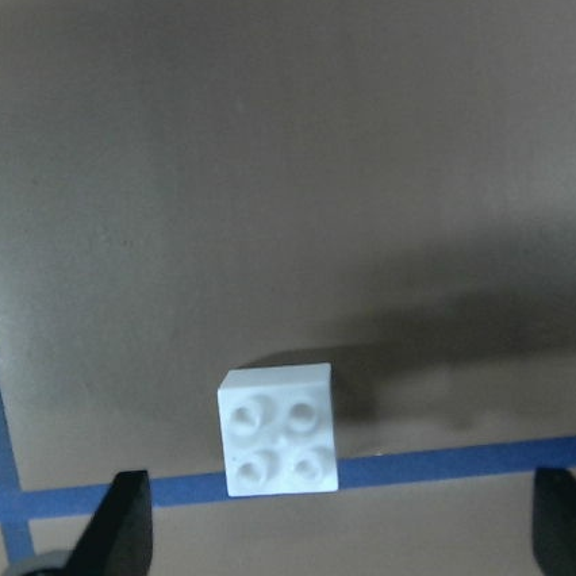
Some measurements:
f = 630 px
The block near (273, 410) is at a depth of 0.169 m.
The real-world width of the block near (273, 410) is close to 0.030 m.
